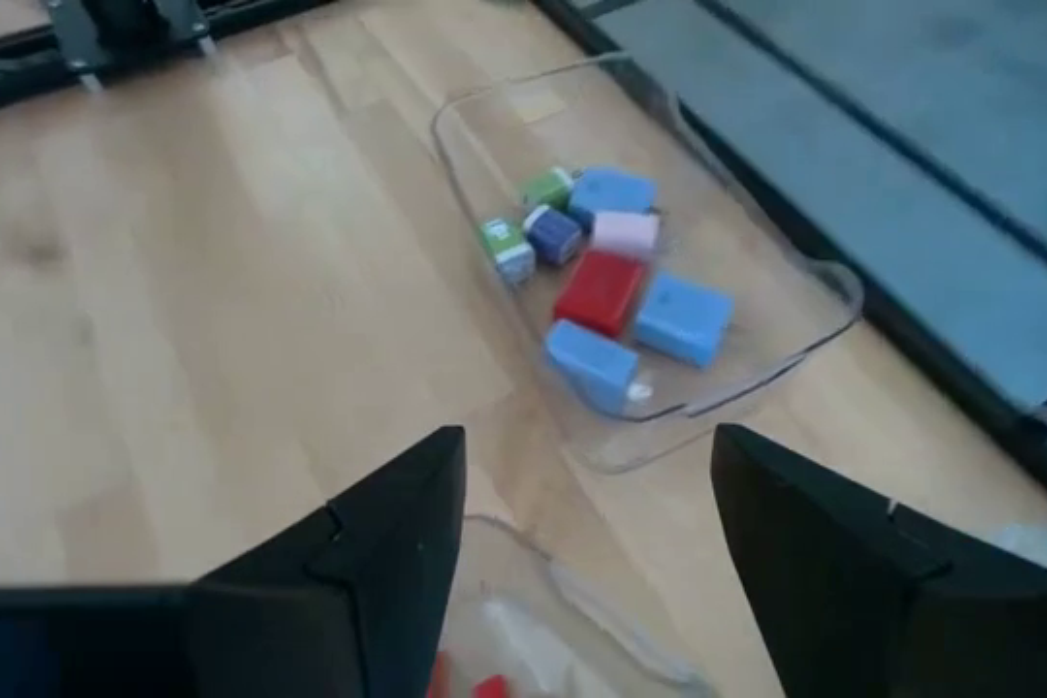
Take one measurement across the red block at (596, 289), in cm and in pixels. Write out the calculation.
True size ≈ 4.5 cm
Opposite edges: (570, 279), (632, 303)
Size in pixels = √((632 − 570)² + (303 − 279)²) = 66 px
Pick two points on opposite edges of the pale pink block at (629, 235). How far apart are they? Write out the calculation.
True size ≈ 4.4 cm
Opposite edges: (594, 230), (656, 239)
Size in pixels = √((656 − 594)² + (239 − 230)²) = 63 px
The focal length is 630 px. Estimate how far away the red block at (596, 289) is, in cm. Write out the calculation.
Depth = focal length × true size ÷ size in pixels = 630 × 4.5 ÷ 66 = 43.0 cm
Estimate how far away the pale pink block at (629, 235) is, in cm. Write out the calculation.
Depth = focal length × true size ÷ size in pixels = 630 × 4.4 ÷ 63 = 44.0 cm
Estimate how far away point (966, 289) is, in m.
1.510
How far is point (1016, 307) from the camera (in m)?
1.491
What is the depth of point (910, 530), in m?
0.067
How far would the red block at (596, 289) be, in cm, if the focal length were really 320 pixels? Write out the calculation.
Depth = focal length × true size ÷ size in pixels = 320 × 4.5 ÷ 66 = 21.8 cm
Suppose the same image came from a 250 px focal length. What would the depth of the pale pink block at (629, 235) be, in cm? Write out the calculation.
Depth = focal length × true size ÷ size in pixels = 250 × 4.4 ÷ 63 = 17.5 cm
